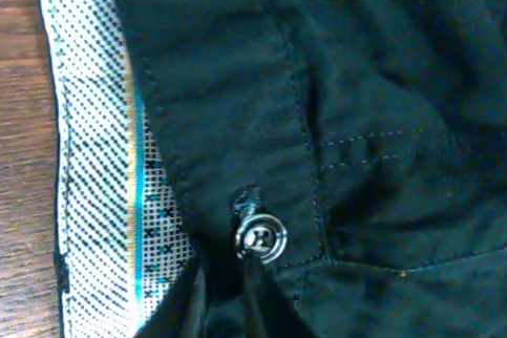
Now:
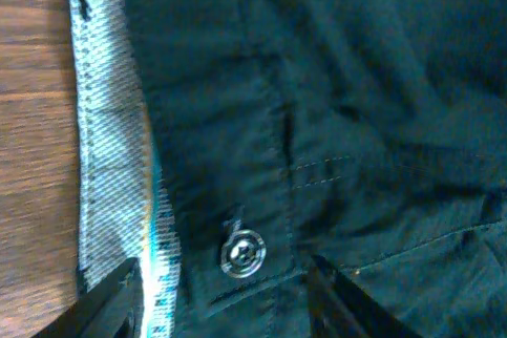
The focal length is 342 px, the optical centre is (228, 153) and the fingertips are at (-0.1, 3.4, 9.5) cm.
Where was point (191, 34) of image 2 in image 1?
out of view
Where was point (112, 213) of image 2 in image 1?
[91, 194]
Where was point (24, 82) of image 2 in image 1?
out of view
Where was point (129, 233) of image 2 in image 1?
[111, 217]
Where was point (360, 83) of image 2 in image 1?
[404, 42]
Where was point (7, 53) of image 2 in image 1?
out of view
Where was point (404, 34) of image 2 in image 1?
out of view
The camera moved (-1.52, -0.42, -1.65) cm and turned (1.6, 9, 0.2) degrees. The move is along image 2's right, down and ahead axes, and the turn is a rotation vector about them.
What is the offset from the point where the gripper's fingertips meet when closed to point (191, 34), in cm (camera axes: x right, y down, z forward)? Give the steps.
Same point in image 1: out of view, so can't triangulate
Depth ≈ 10.2 cm
Right of the camera = (x - centre x) · depth / focal length = (191 - 228) · 10.2 / 342 = -1.1 cm
Down from the camera = (y - centre y) · depth / focal length = (34 - 153) · 10.2 / 342 = -3.5 cm
Offset = (right, down, depth) - fingertips = (-1.1, -3.5, 10.2) - (-0.1, 3.4, 9.5) = (-1.0, -6.9, 0.7) cm
Would closing now pinch that exact spot? no
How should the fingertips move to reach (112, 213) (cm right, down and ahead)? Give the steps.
Same point in image 1: (91, 194)
Lens distortion: small
Without the rotation = (91, 194) rotated by (-1.6, -9, -0.2) degrees = (23, 208)
Parallax in x = 23 - 112 = -89 px
Pixels from centre = 23 - 228 = -205 px
Depth = (focal length · move right - pixels from centre · move ahead) / parallax = (342 · (-1.52) - (-205) · (-1.65)) / (-89) = (-519.84 - 338.25) / (-89) = -858.09 / (-89) = 9.6 cm
Right of the camera = (x - centre x) · depth / focal length = (112 - 228) · 9.6 / 342 = -3.3 cm
Down from the camera = (y - centre y) · depth / focal length = (213 - 153) · 9.6 / 342 = 1.7 cm
Offset = (right, down, depth) - fingertips = (-3.3, 1.7, 9.6) - (-0.1, 3.4, 9.5) = (-3.2, -1.7, 0.1) cm
Would closing now pinch that exact spot? maybe
